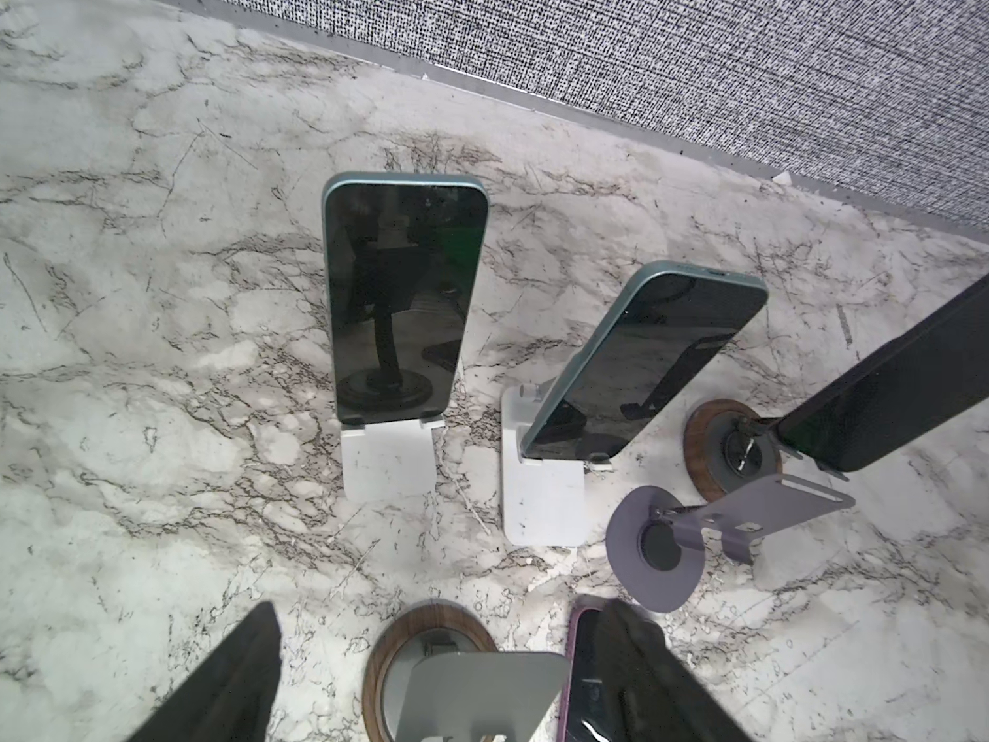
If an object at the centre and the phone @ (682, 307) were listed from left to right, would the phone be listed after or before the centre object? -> after
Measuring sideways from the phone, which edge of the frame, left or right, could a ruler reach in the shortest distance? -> right
